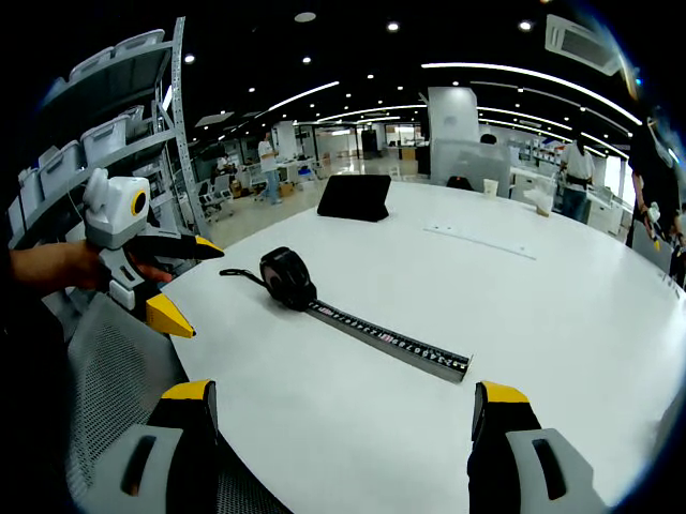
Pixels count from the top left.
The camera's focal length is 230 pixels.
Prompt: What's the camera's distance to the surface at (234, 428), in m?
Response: 0.176 m or so.

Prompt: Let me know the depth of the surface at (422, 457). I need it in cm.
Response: 14.1 cm.

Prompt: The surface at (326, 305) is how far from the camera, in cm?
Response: 32.7 cm from the camera.

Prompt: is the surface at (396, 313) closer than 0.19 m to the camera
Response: no

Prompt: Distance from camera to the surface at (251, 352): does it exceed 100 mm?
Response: yes

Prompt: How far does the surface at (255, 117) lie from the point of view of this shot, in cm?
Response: Roughly 442.8 cm from the viewpoint.

